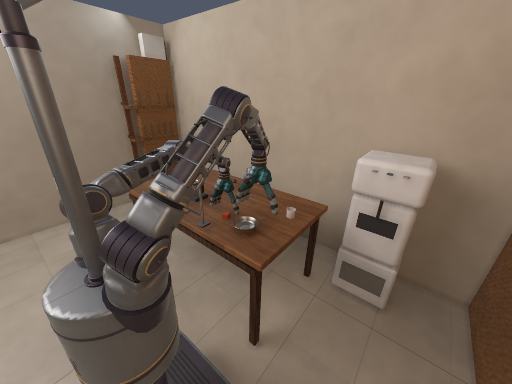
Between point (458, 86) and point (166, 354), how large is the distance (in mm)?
2413

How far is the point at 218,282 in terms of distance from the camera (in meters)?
2.181

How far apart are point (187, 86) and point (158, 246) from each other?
3549mm

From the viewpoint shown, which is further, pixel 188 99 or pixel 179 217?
pixel 188 99

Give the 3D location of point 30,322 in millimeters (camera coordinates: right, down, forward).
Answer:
(-1824, 1055, 1763)

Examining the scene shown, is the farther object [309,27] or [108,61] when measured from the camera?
[108,61]

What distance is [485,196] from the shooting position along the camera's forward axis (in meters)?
1.687

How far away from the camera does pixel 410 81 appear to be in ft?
5.771

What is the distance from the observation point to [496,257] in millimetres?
1754

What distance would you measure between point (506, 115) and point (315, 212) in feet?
4.747

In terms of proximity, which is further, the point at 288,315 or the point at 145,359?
the point at 288,315

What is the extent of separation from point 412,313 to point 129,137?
4135mm

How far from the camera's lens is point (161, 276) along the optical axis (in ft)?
2.005

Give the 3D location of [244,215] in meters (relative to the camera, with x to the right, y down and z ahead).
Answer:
(-0.093, 0.191, 1.771)

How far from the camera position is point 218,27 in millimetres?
2760

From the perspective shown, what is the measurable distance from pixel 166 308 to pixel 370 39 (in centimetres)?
237.6

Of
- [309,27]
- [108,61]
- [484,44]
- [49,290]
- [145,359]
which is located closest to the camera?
[49,290]

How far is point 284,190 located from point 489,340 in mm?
2115

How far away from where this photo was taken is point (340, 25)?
1.942 metres

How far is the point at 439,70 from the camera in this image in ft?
5.369

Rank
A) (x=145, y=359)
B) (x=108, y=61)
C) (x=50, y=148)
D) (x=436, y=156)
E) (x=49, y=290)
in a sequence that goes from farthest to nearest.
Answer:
1. (x=108, y=61)
2. (x=436, y=156)
3. (x=145, y=359)
4. (x=49, y=290)
5. (x=50, y=148)

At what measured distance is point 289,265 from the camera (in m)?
2.422

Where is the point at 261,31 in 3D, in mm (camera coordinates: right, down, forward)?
(61, -1782, 2419)
